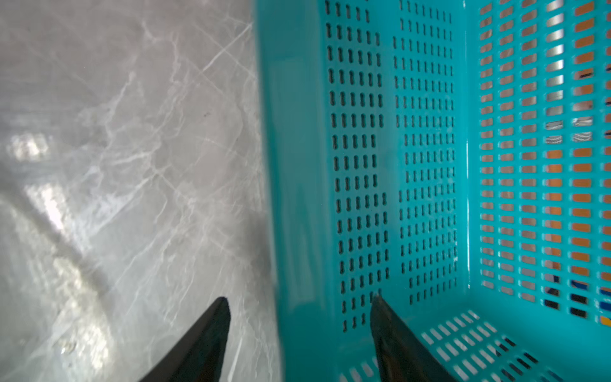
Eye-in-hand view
<question>sideways and vertical correction to aim the gripper at the teal basket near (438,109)?
(A) left by 13 centimeters, then down by 6 centimeters
(B) left by 13 centimeters, then up by 6 centimeters
(C) right by 13 centimeters, then up by 6 centimeters
(D) right by 13 centimeters, then down by 6 centimeters</question>
<answer>(C)</answer>
<question>Project the fingertip-to-teal basket vector onto the approach axis: how long is it?
(A) 15 centimeters
(B) 27 centimeters</question>
<answer>(A)</answer>
